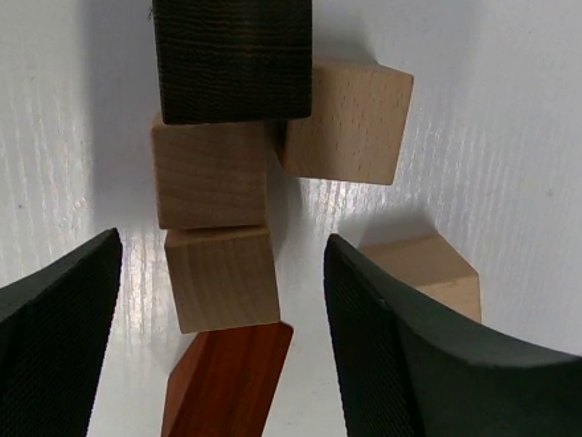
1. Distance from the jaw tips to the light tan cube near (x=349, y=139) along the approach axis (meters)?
approximately 0.012m
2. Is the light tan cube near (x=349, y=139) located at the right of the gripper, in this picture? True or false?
true
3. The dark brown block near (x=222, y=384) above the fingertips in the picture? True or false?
false
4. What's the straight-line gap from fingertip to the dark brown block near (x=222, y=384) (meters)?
approximately 0.054m
